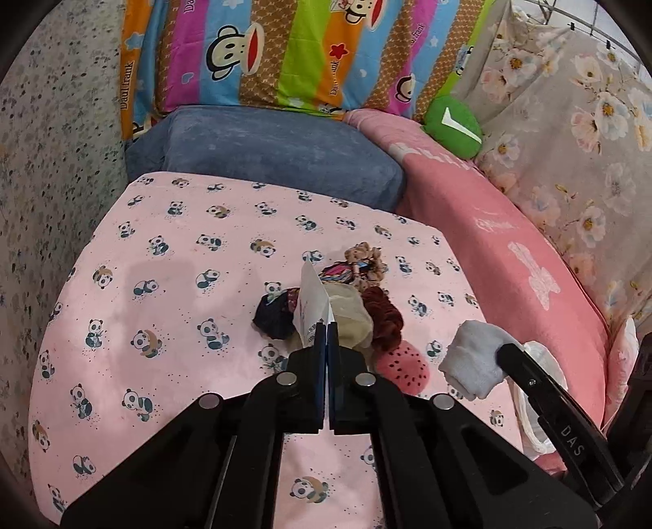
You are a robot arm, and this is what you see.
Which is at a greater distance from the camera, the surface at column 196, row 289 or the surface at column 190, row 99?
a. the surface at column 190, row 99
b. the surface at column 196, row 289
a.
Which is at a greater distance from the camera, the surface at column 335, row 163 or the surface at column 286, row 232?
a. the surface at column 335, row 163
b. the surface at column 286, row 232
a.
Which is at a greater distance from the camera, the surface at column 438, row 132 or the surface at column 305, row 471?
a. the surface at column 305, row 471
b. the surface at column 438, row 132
b.
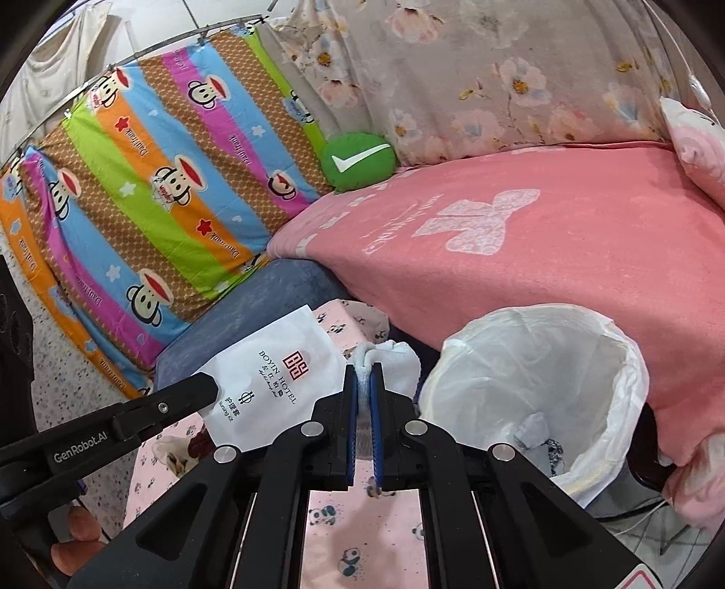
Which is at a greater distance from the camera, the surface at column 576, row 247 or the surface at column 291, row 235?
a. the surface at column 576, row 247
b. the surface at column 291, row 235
b.
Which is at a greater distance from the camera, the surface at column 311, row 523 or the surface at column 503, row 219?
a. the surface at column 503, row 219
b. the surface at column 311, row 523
a.
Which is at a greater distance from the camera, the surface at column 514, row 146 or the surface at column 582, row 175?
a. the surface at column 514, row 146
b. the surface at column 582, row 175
a.
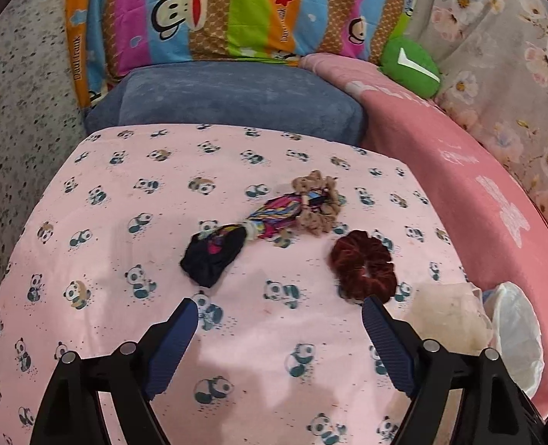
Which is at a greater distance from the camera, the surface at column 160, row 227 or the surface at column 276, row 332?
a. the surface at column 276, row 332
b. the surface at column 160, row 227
b.
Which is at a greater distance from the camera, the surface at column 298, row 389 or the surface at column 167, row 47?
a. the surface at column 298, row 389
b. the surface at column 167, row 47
b.
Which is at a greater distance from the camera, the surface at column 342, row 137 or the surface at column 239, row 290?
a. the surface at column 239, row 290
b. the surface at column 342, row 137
b.
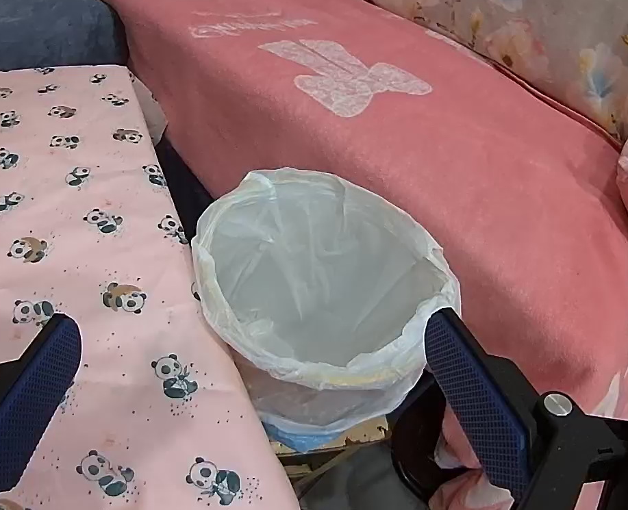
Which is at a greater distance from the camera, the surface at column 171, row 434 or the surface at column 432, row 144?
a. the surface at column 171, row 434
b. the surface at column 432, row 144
b.
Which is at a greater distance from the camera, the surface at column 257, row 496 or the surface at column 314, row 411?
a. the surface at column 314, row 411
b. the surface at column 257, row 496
a.
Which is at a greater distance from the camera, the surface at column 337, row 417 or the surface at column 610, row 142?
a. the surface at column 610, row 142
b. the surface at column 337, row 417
a.
